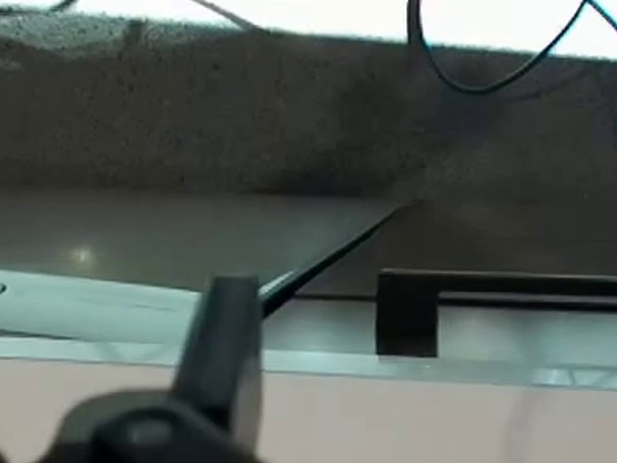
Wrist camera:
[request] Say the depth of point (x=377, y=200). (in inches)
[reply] Approx. 54.7 inches.
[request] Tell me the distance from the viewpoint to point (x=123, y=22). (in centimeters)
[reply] Approx. 144.2 centimeters.
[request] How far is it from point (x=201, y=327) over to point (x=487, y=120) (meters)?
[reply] Approx. 1.236 meters.
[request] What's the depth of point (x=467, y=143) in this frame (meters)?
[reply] Approx. 1.358 meters.
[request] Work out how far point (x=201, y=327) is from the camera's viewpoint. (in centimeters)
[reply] Approx. 14.2 centimeters.
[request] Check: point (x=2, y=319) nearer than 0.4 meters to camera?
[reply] No.
